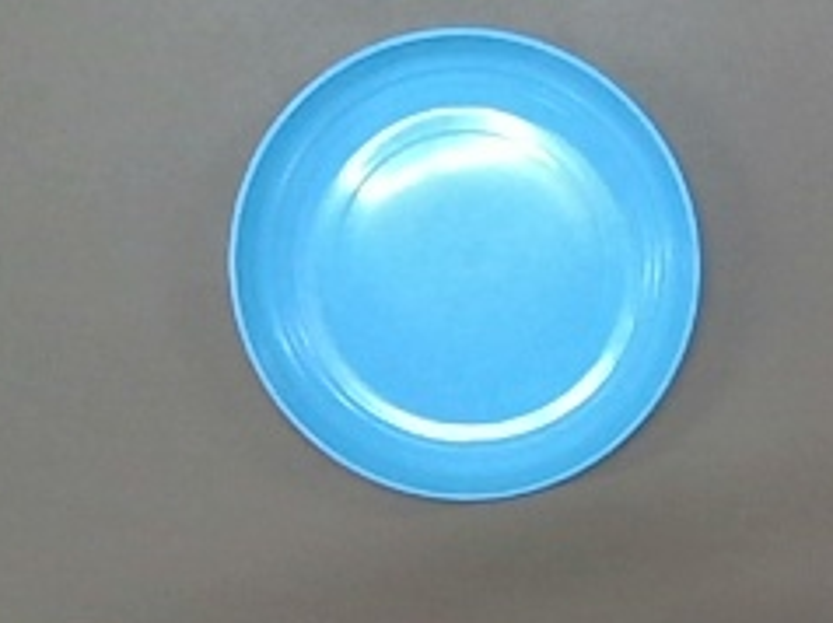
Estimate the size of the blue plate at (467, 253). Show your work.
Actual size ≈ 19.8 cm
Opposite edges: (465, 29), (465, 498)
Apparent size = 498 - 29 = 469 px
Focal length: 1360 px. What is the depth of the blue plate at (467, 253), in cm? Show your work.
Depth = focal length × actual size / apparent size = 1360 × 19.8 / 469 = 57.4 cm
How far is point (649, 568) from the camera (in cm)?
62.2
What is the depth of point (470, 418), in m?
0.601
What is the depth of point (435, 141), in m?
0.581
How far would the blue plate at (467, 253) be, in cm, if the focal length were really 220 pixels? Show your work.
Depth = focal length × actual size / apparent size = 220 × 19.8 / 469 = 9.3 cm
